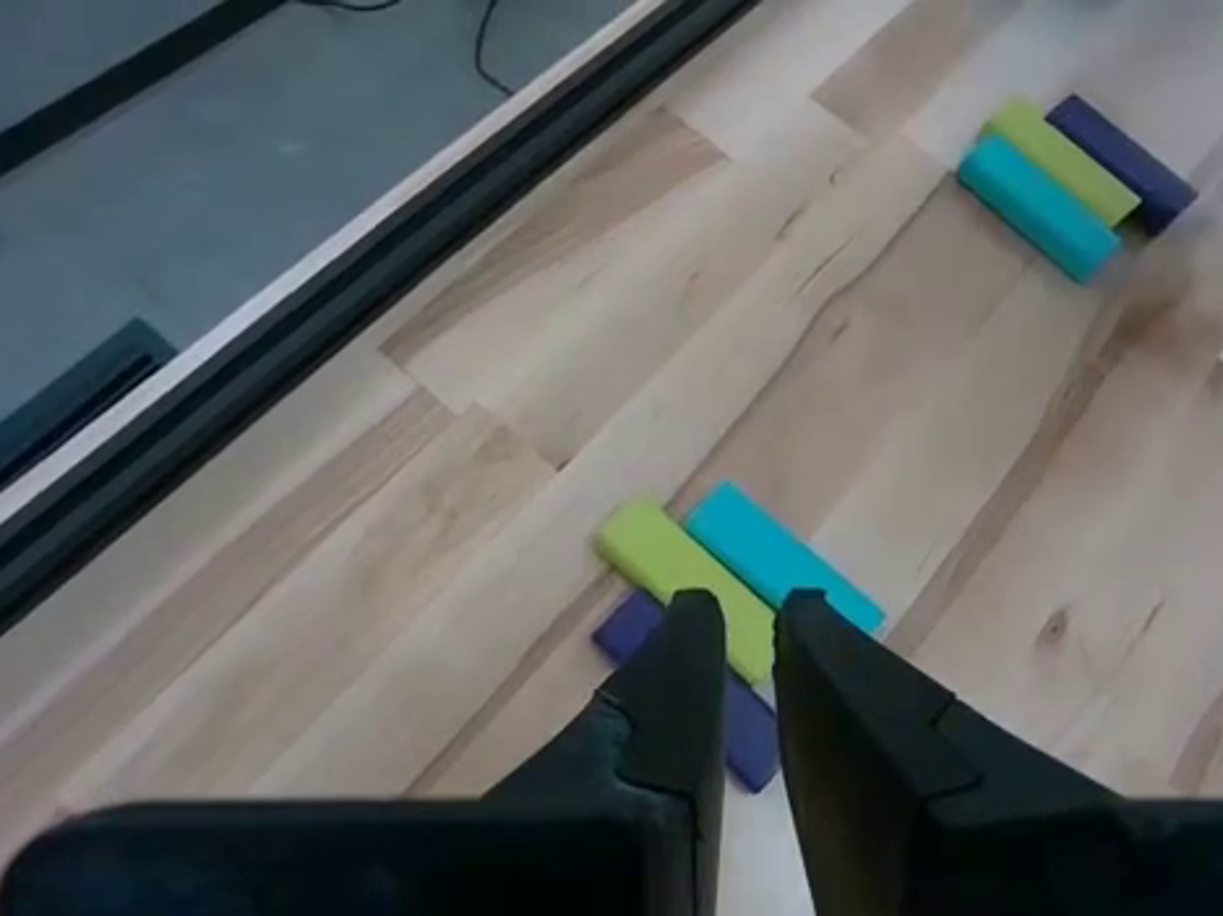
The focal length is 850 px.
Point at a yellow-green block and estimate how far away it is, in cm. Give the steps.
Pixel: (1018, 121)
Edges: (999, 111), (1134, 209)
Size in the image = √((1134 − 999)² + (209 − 111)²) = 167 px
Physical size ≈ 7.5 cm
Distance = focal length × physical size ÷ size in the image = 850 × 7.5 ÷ 167 = 38.2 cm
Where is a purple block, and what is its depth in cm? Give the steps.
Pixel: (1117, 152)
Edges: (1051, 111), (1177, 216)
Size in the image = √((1177 − 1051)² + (216 − 111)²) = 164 px
Physical size ≈ 7.5 cm
Distance = focal length × physical size ÷ size in the image = 850 × 7.5 ÷ 164 = 38.9 cm
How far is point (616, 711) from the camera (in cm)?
7.2
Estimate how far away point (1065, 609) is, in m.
0.321
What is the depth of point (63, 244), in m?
1.260
